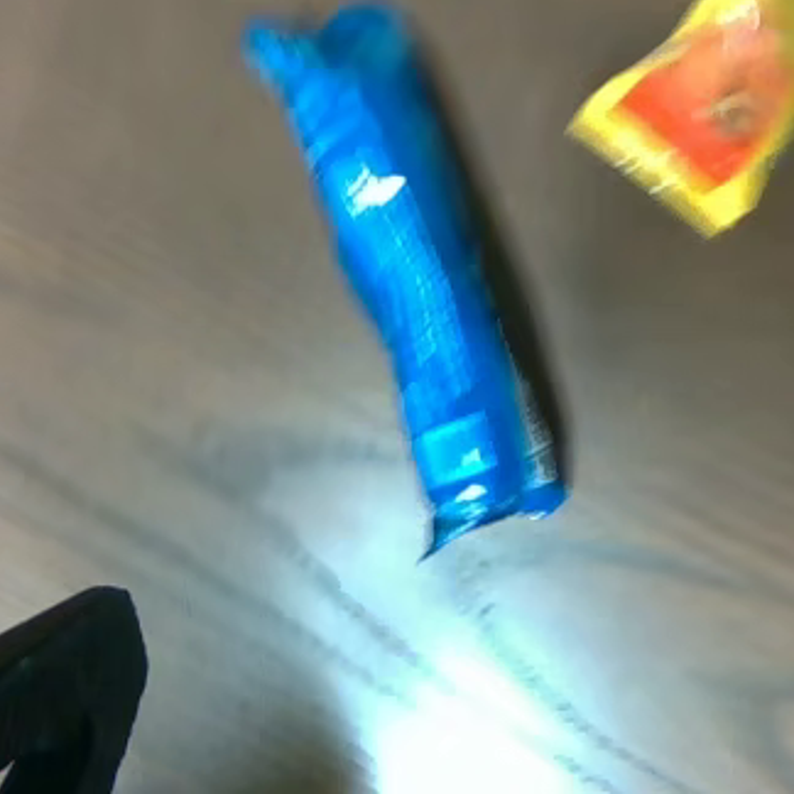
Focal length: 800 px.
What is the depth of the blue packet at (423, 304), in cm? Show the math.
Actual size ≈ 17.5 cm
Edge pixels: (322, 27), (501, 518)
Apparent size = sqrt((501 - 322)^2 + (518 - 27)^2) = 523 px
Depth = focal length * actual size / apparent size = 800 * 17.5 / 523 = 26.8 cm
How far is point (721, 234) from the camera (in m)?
0.278
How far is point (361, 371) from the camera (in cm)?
28.8
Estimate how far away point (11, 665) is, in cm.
7.6
